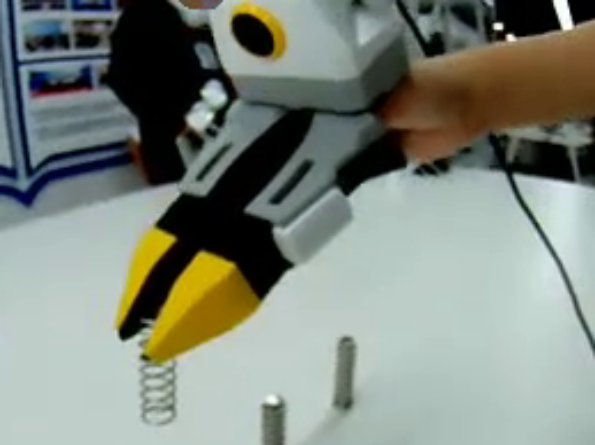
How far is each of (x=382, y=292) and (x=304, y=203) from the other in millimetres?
430

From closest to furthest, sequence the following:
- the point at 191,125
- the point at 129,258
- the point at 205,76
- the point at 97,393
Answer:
the point at 97,393 < the point at 129,258 < the point at 191,125 < the point at 205,76

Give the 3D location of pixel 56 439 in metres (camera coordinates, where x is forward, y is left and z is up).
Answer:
(0.311, 0.182, -0.163)

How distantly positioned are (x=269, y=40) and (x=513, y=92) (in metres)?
0.14

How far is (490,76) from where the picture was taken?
0.24m

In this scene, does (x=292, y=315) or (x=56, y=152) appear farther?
(x=56, y=152)

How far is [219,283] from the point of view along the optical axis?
0.18m

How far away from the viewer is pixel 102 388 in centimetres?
38.6

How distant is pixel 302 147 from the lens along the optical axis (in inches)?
8.23

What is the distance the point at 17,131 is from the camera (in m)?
2.05

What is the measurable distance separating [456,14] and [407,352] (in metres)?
3.31

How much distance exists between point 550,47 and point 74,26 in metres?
2.55

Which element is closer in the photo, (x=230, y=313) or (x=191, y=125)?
(x=230, y=313)

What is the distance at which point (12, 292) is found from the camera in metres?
0.61

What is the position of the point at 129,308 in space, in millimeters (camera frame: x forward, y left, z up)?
(191, 69, -35)

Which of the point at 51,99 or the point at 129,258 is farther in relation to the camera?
the point at 51,99

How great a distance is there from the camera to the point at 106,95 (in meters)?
2.46

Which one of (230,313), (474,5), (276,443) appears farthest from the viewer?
(474,5)

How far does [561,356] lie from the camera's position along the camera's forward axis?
1.420ft

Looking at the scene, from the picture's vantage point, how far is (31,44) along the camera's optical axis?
2.05 m

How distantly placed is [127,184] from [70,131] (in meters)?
0.48

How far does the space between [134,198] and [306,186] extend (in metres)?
1.15

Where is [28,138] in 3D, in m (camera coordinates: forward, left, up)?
(2.111, 1.285, 0.458)
